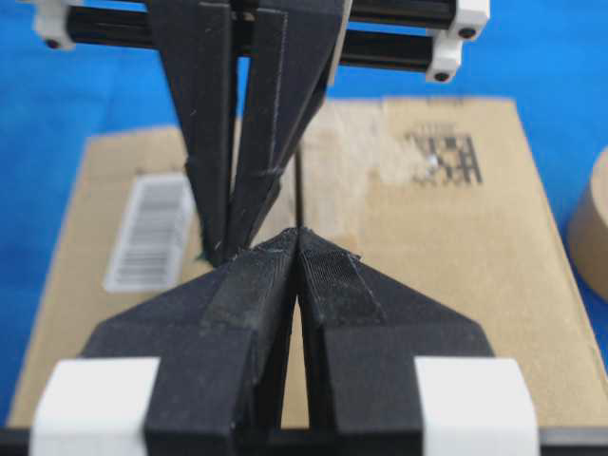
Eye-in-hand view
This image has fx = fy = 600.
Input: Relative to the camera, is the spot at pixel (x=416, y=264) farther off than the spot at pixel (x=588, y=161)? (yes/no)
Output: no
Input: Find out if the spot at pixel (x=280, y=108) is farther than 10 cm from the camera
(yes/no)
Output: yes
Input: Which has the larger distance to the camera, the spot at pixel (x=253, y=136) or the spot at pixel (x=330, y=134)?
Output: the spot at pixel (x=330, y=134)
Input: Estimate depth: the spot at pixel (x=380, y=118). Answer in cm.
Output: 27.6 cm
